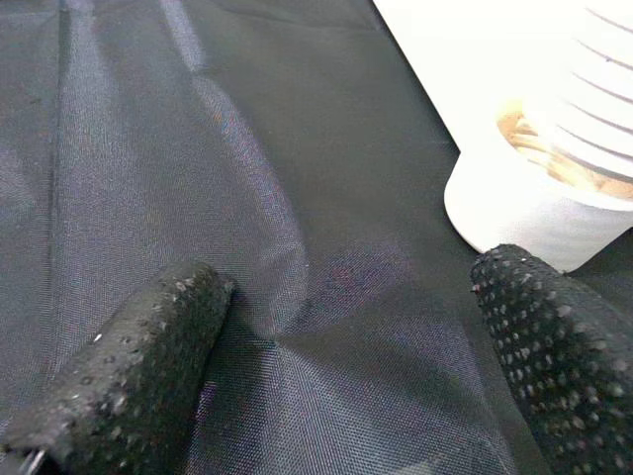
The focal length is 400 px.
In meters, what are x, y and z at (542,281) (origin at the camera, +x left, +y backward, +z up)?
(-0.042, -0.076, -0.009)

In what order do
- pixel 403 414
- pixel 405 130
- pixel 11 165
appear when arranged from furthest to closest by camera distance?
pixel 405 130 → pixel 11 165 → pixel 403 414

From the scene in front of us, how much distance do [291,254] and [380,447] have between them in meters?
0.057

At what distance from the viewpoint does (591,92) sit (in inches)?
4.01

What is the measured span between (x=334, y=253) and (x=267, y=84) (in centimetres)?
9.8

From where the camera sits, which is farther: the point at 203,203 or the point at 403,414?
the point at 203,203

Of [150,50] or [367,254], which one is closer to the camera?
[367,254]

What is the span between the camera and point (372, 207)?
0.143 meters

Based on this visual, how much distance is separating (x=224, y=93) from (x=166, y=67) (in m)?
0.033

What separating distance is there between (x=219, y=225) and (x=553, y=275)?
3.58 inches

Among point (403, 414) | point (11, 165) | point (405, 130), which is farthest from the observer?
point (405, 130)

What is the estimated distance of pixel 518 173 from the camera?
11.8 cm

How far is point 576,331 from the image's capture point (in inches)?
2.54

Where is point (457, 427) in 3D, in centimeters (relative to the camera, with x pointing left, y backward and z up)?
(-3.3, -9.5, -4.5)

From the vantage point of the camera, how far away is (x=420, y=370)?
0.338 feet

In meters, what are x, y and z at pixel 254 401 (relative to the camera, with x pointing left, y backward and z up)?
(0.015, -0.093, -0.038)

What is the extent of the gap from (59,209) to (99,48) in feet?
0.334

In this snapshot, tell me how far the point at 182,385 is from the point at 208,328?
14 mm

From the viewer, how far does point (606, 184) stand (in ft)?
0.367

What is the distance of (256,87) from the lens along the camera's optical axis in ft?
0.583

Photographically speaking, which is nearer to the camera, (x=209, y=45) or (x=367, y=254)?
(x=367, y=254)

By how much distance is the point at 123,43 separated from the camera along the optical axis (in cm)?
18.7

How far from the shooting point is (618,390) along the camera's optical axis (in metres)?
0.058
